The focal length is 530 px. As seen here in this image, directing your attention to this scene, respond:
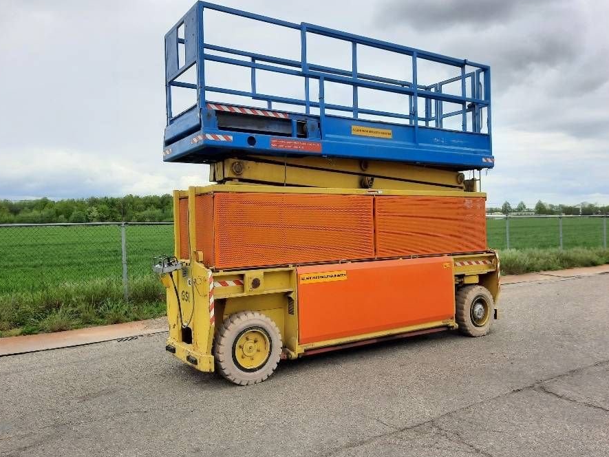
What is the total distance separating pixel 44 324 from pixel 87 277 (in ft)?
11.4

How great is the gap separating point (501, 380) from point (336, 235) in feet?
7.98

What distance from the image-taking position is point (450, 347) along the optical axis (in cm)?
714

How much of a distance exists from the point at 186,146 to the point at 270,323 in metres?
2.32

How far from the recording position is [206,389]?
217 inches

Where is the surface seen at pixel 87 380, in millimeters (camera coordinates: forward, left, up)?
(5856, 2426, -1692)

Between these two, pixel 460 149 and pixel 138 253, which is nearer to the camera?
pixel 460 149

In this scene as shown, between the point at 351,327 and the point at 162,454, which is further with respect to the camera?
the point at 351,327

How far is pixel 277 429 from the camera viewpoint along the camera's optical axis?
4.40 meters

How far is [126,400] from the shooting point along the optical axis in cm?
518

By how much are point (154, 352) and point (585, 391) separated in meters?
5.03

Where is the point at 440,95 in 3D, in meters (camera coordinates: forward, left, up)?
(8.08, -2.05, 2.02)

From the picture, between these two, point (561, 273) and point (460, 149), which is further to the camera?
point (561, 273)

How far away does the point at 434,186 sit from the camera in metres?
8.24

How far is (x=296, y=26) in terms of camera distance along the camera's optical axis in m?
6.77

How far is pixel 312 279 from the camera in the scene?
20.2 feet

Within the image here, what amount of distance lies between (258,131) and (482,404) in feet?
12.5

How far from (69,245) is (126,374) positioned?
18102 mm

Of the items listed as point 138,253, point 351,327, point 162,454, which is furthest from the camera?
point 138,253

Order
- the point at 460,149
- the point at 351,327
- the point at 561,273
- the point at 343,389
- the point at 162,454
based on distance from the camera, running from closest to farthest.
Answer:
the point at 162,454 < the point at 343,389 < the point at 351,327 < the point at 460,149 < the point at 561,273

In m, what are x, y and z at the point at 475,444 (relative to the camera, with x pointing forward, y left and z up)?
(4.07, -1.29, -1.64)

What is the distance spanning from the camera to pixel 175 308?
6.44 m

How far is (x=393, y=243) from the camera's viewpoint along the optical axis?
23.2ft
